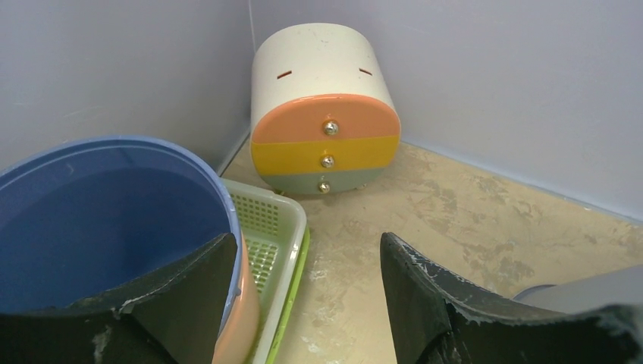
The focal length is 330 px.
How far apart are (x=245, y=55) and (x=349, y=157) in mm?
322

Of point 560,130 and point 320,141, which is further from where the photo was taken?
point 560,130

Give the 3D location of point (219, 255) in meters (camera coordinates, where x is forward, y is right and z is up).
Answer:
(0.122, -0.040, -0.026)

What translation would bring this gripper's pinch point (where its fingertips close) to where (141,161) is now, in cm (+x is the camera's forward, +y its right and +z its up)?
(17.2, -17.5, 4.7)

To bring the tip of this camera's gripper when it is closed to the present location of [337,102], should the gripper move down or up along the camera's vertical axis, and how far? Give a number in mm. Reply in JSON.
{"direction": "up", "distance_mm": 130}

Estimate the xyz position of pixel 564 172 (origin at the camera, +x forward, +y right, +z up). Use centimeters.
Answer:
(63.1, 46.6, 2.5)

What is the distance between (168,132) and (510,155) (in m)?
0.634

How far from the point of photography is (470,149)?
26.48 inches

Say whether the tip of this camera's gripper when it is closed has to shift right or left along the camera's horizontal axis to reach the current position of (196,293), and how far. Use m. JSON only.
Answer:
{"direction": "left", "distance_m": 0.032}

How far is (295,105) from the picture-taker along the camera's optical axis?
417 mm

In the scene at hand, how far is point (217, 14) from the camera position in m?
0.531

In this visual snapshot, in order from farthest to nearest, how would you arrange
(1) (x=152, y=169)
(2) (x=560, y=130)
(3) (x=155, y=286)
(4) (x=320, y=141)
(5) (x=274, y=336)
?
(2) (x=560, y=130), (4) (x=320, y=141), (5) (x=274, y=336), (1) (x=152, y=169), (3) (x=155, y=286)

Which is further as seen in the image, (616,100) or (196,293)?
(616,100)

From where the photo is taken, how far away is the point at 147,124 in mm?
470

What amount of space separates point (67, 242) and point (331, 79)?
357mm

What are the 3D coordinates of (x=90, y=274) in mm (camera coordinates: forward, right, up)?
(387, -282, -107)

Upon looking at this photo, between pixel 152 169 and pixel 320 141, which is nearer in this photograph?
pixel 152 169

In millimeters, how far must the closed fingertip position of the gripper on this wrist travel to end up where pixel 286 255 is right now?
320

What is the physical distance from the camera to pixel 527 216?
0.633 metres

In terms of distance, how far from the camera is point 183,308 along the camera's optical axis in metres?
0.091

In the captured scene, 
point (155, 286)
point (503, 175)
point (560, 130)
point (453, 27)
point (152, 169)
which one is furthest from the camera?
point (503, 175)

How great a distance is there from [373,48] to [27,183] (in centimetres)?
52.1

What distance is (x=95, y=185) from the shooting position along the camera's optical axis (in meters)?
0.330

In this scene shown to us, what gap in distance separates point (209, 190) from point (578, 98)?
0.576 meters

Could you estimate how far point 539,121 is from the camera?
22.59 inches

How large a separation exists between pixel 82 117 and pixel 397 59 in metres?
0.485

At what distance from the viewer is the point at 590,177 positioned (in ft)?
2.034
